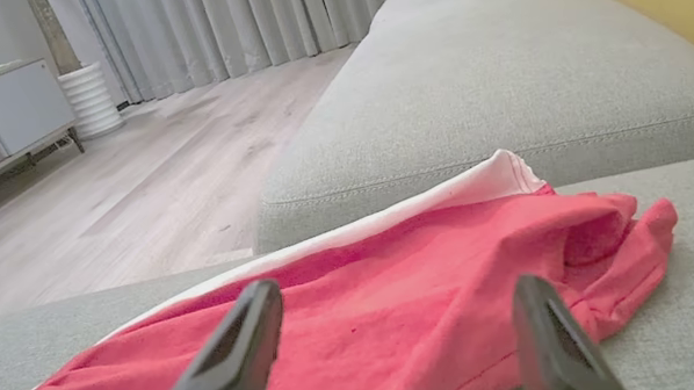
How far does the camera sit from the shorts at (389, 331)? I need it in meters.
0.228 meters or so.
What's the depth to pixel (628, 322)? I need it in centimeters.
Close to 22.7 centimeters.
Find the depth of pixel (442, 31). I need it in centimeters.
Its depth is about 102.4 centimeters.
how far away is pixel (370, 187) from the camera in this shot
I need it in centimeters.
About 60.1 centimeters.
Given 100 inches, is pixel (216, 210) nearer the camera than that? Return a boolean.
true
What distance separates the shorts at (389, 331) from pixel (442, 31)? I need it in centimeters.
87.8 centimeters or so.
